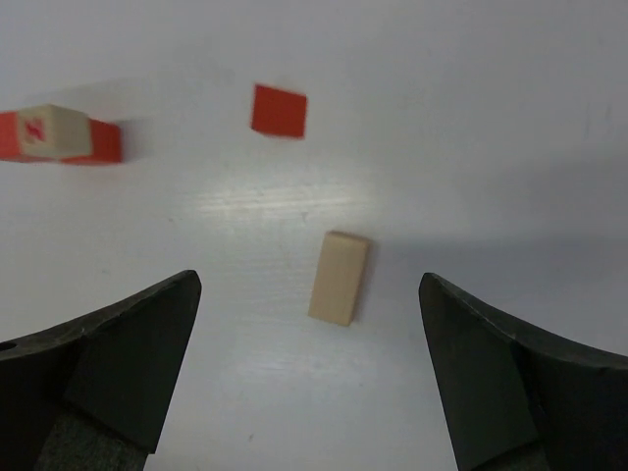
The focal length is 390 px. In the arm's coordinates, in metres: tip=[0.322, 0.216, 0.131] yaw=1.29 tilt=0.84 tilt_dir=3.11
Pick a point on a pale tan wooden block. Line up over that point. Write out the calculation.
Pale tan wooden block: pixel (345, 250)
Going straight down, the gripper lands at: (358, 251)
Offset right in the image ≈ -0.009 m
Offset up in the image ≈ 0.001 m
Image right, in the arm's axes = (cos(yaw), sin(yaw)) = (cos(1.29), sin(1.29)) = (0.277, 0.961)
Image up, in the arm's axes = (-sin(yaw), cos(yaw)) = (-0.961, 0.277)
Move = offset right × image right + offset up × image up = -0.009 × (0.277, 0.961) + 0.001 × (-0.961, 0.277) = (-0.003, -0.008) m
New position = tip + move = (0.322, 0.216) + (-0.003, -0.008) = (0.319, 0.208) m
Distance to move = √((-0.003)² + (-0.008)²) = 0.009 m
Lined up before moving (within 0.02 m)? 0.009 < 0.02, so yes
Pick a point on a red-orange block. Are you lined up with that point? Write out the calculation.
Red-orange block: pixel (280, 110)
Going straight down, the gripper lands at: (358, 251)
Offset right in the image ≈ -0.057 m
Offset up in the image ≈ 0.096 m
Image right, in the arm's axes = (cos(yaw), sin(yaw)) = (cos(1.29), sin(1.29)) = (0.277, 0.961)
Image up, in the arm's axes = (-sin(yaw), cos(yaw)) = (-0.961, 0.277)
Move = offset right × image right + offset up × image up = -0.057 × (0.277, 0.961) + 0.096 × (-0.961, 0.277) = (-0.108, -0.028) m
New position = tip + move = (0.322, 0.216) + (-0.108, -0.028) = (0.214, 0.188) m
Distance to move = √((-0.108)² + (-0.028)²) = 0.112 m
Lined up (within 0.02 m)? 0.112 ≥ 0.02, so no
